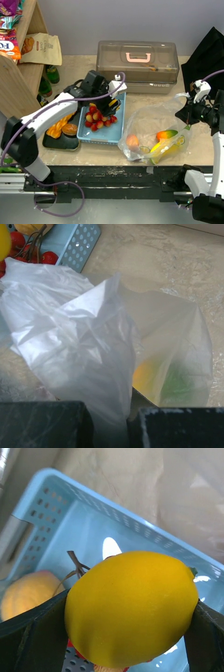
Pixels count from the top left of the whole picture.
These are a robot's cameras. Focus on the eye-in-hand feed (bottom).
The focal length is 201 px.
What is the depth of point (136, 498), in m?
0.29
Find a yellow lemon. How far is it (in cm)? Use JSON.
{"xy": [131, 606], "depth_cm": 9.8}
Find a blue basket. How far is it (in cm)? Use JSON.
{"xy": [134, 522], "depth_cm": 22.9}
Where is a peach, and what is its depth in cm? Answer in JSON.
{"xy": [26, 592], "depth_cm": 23.1}
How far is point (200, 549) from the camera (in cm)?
29.4
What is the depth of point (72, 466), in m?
0.29
